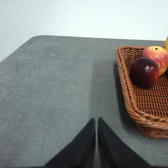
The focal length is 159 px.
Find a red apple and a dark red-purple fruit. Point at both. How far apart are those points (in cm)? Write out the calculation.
Red apple: pixel (156, 56), depth ≈ 36.3 cm
Dark red-purple fruit: pixel (143, 72), depth ≈ 32.8 cm
Gap across the image ≈ 5.5 cm
Depth gap = 36.3 - 32.8 = 3.5 cm
Total distance = √(gap across the image² + depth gap²) = √(5.5² + 3.5²) = 6.5 cm
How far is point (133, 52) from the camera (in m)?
0.437
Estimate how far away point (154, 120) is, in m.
0.206
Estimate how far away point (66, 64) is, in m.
0.458
